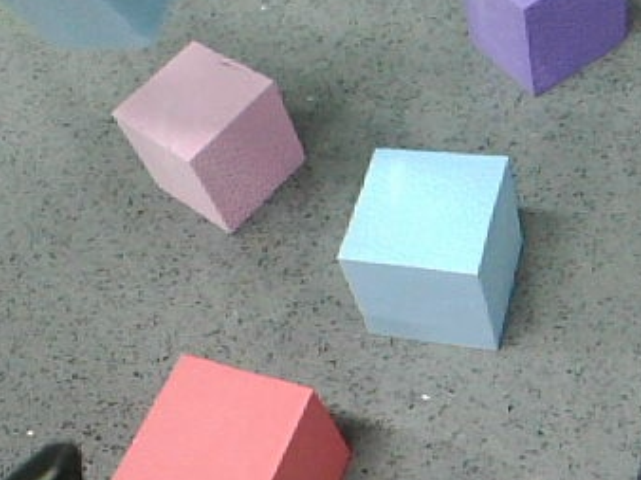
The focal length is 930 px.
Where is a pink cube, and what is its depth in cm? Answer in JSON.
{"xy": [205, 124], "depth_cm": 44.5}
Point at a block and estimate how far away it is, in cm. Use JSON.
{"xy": [232, 467], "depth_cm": 33.5}
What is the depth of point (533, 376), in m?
0.394
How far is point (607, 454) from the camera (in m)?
0.367
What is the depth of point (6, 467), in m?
0.431
